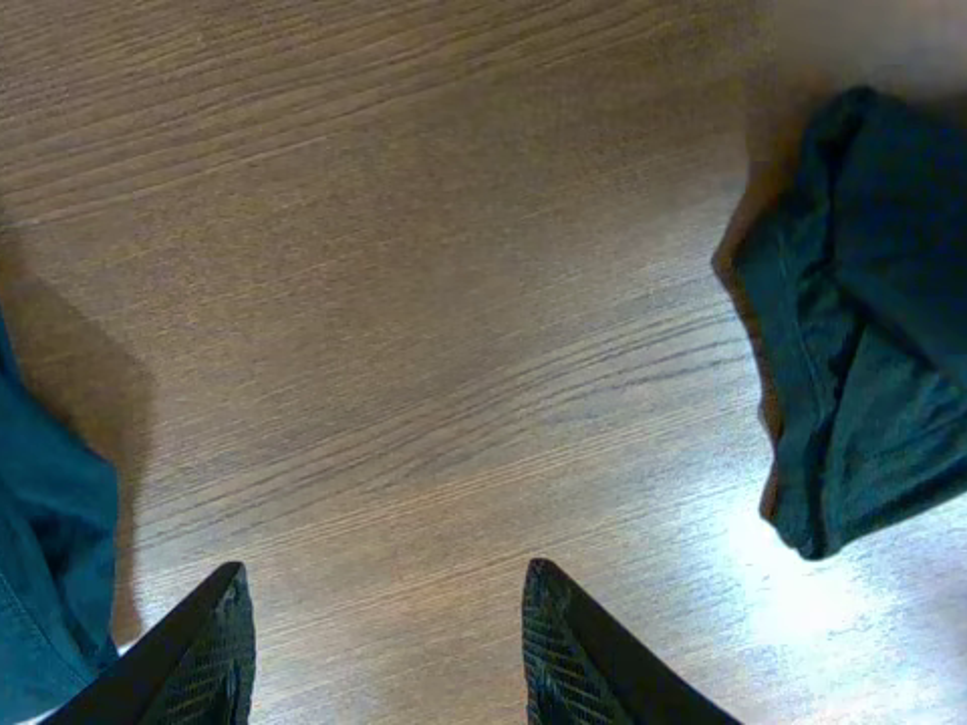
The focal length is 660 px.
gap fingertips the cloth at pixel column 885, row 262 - 12.9 in
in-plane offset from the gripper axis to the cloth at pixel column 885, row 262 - right: 9.3 in; down: 0.8 in
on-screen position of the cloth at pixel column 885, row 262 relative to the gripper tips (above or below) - above
